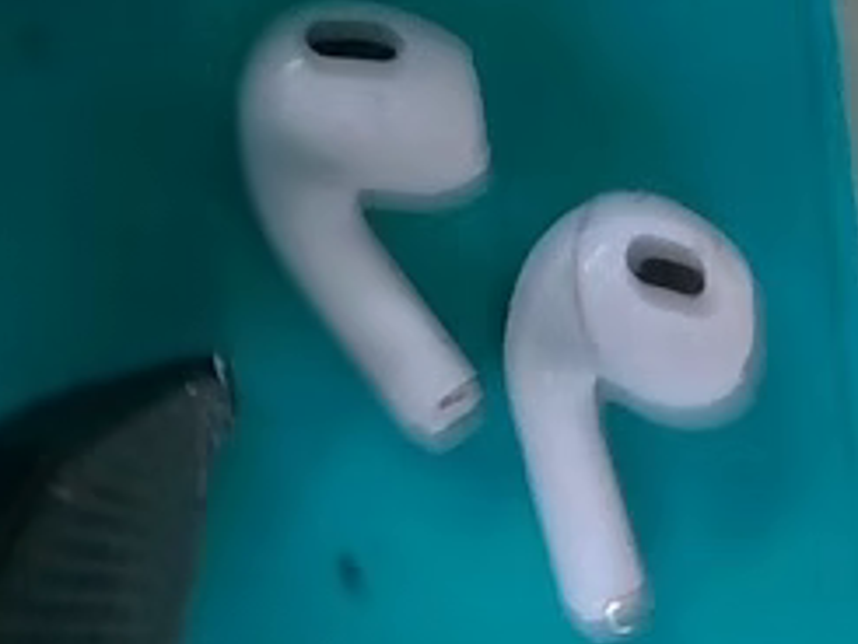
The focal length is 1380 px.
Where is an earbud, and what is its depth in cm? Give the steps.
Location: (362, 103)
Edges: (364, 5), (364, 369)
Span in the image = 369 - 5 = 364 px
True span: about 3.0 cm
Depth = focal length * true span / span in the image = 1380 * 3.0 / 364 = 11.4 cm
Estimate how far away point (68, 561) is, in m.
0.07
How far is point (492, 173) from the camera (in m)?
0.12
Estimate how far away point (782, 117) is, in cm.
12.7
